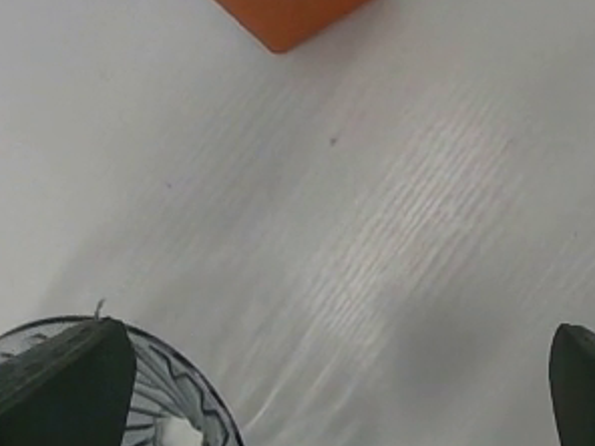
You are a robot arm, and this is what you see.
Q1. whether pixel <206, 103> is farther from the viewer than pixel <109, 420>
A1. Yep.

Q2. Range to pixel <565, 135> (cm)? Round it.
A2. I'd estimate 28 cm.

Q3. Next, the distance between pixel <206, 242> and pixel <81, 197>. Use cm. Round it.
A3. About 6 cm, straight-line.

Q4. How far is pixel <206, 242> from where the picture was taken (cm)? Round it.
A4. Depth: 32 cm.

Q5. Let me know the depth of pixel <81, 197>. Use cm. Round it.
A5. Around 33 cm.

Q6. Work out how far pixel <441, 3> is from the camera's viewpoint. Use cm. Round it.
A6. Roughly 30 cm.

